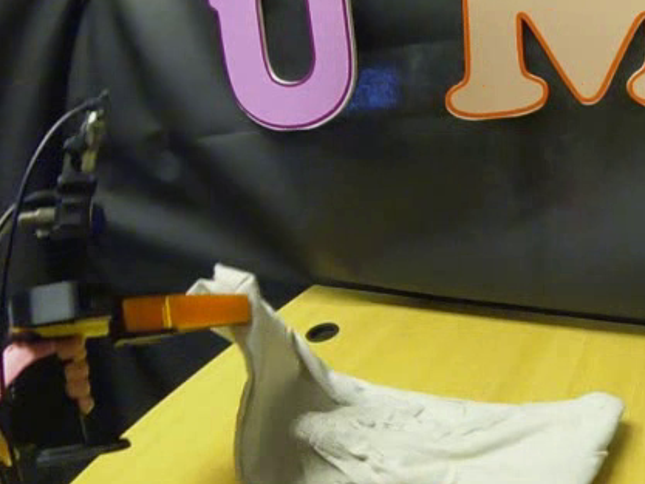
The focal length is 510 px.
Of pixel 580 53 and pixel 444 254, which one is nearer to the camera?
pixel 580 53

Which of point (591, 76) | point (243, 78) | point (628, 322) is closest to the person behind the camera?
point (591, 76)

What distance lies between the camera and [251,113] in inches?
30.43

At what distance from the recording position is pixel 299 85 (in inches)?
27.05

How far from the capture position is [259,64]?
0.716m

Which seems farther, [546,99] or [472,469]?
[546,99]

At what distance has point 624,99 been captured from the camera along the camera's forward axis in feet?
1.477

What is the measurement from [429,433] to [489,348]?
0.248 metres

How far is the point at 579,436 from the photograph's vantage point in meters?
0.361

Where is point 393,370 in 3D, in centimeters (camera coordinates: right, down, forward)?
(9.2, 19.7, 65.9)

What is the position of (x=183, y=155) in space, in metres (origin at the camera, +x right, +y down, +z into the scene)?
(-0.288, -0.186, 0.930)

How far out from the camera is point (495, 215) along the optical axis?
0.621m

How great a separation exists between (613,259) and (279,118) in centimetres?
53.4

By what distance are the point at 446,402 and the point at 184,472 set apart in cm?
35.5

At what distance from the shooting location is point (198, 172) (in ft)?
3.051

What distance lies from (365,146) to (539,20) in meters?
0.300

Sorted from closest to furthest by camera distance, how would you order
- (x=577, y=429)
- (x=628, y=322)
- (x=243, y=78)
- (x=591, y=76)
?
(x=577, y=429) < (x=591, y=76) < (x=628, y=322) < (x=243, y=78)

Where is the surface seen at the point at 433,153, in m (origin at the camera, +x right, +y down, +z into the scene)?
(0.138, -0.130, 0.630)

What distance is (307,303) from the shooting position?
945mm

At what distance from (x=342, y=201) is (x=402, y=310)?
0.745ft

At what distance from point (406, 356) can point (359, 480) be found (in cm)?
28.7

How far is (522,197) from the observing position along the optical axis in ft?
1.911

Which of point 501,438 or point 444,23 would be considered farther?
point 444,23
